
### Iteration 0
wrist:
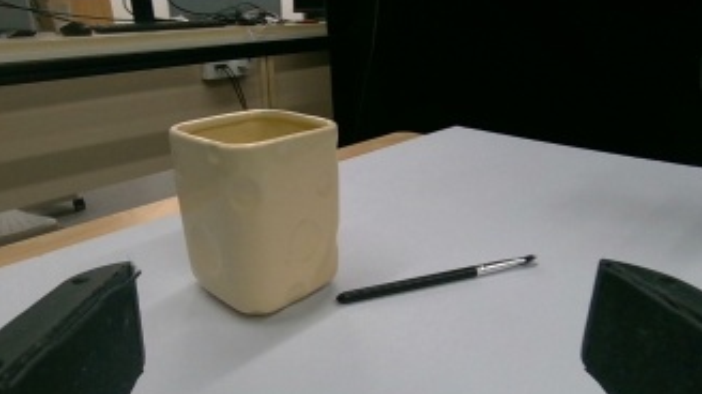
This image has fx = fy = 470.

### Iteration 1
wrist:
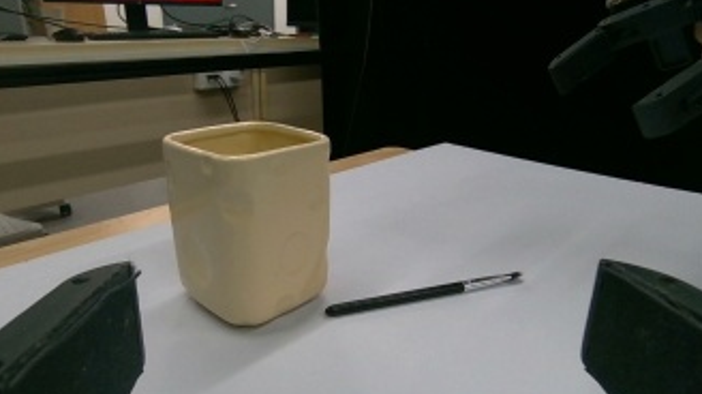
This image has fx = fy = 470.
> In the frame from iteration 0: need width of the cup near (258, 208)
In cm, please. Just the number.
9.8
